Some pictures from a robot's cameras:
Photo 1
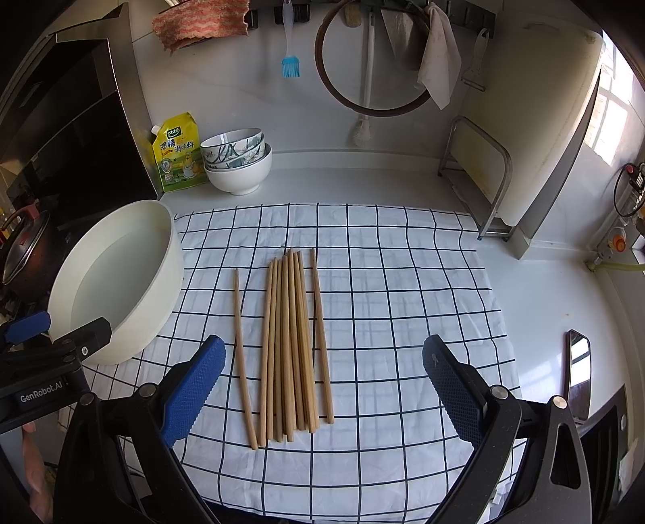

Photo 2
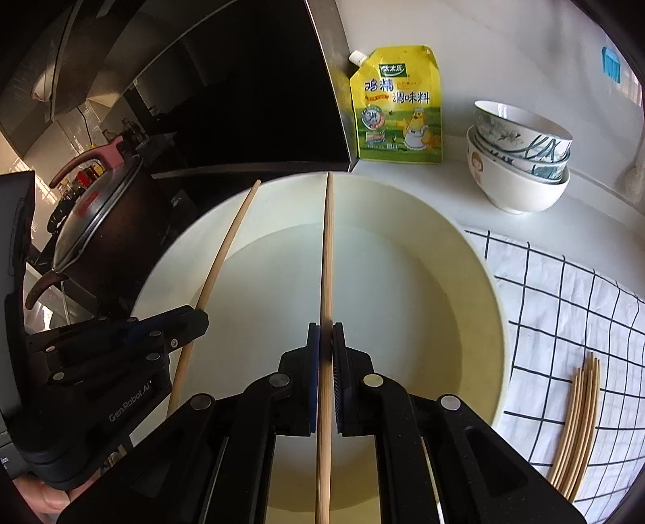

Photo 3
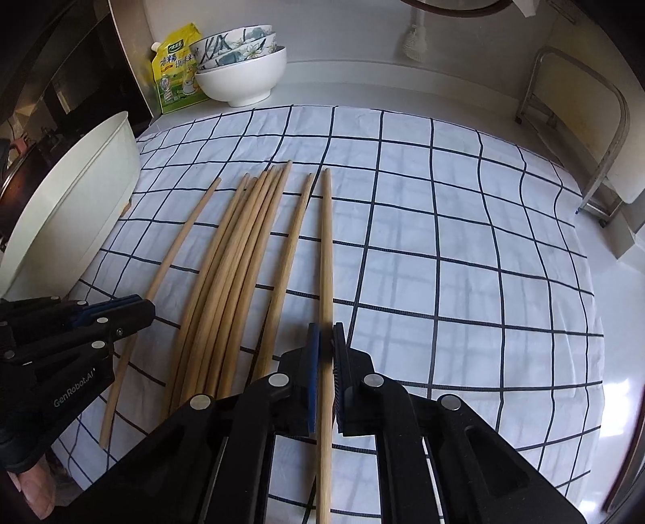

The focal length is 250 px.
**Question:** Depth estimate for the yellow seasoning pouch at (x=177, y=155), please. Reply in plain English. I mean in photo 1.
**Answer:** The yellow seasoning pouch at (x=177, y=155) has a depth from the camera of 17 inches.

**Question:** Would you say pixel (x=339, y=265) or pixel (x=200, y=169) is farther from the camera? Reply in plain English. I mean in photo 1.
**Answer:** Ranking pixel (x=339, y=265) and pixel (x=200, y=169) by depth, the farther comes out as pixel (x=200, y=169).

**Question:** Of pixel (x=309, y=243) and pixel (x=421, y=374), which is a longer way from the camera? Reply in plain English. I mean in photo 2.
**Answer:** Of pixel (x=309, y=243) and pixel (x=421, y=374), the one sitting further away is pixel (x=309, y=243).

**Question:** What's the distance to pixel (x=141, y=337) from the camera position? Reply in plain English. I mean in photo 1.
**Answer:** Measured from the camera, pixel (x=141, y=337) is 9 inches away.

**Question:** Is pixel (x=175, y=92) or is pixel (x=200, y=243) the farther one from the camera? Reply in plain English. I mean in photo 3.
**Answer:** Between pixel (x=175, y=92) and pixel (x=200, y=243), the more distant from the lens is pixel (x=175, y=92).

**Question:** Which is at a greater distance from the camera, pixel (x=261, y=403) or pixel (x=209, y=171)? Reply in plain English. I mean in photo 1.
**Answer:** Of the two, pixel (x=261, y=403) and pixel (x=209, y=171), the farther is pixel (x=209, y=171).

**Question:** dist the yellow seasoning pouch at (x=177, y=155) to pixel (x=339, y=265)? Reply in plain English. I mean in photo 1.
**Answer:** distance from the yellow seasoning pouch at (x=177, y=155) to pixel (x=339, y=265) is roughly 18 inches

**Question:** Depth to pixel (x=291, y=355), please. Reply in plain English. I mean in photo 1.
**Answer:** Seen from the camera, pixel (x=291, y=355) lies at a depth of 10 inches.

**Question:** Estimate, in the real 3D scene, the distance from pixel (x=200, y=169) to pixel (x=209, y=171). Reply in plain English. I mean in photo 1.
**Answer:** The distance from pixel (x=200, y=169) to pixel (x=209, y=171) is 5 inches.

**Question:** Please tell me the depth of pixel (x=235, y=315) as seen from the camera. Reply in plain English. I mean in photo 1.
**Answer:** In camera coordinates, pixel (x=235, y=315) has a depth of 12 inches.

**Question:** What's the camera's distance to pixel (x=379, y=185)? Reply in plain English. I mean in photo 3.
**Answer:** The distance from the camera to pixel (x=379, y=185) is 7 inches.

